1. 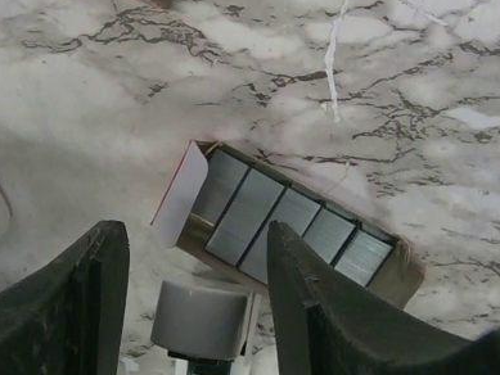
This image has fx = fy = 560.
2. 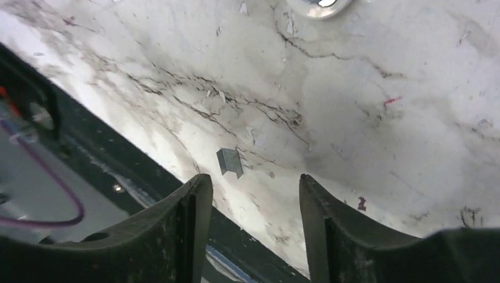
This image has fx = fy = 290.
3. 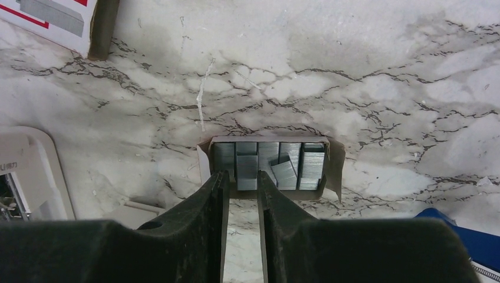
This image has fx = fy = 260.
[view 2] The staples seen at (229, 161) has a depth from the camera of 18.9 centimetres.
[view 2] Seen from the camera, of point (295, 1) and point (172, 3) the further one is point (172, 3).
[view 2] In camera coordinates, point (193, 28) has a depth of 14.9 centimetres.
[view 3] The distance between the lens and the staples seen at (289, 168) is 15.3 centimetres.
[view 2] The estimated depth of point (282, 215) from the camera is 18.9 centimetres.
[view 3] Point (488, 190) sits 17.5 centimetres from the camera.
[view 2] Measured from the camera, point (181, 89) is 17.8 centimetres away.
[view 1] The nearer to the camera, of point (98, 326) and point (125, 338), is point (98, 326).
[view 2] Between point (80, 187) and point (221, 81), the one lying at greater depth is point (80, 187).
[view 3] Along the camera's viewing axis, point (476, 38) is 13.1 centimetres out.
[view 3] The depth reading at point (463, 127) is 15.4 centimetres.
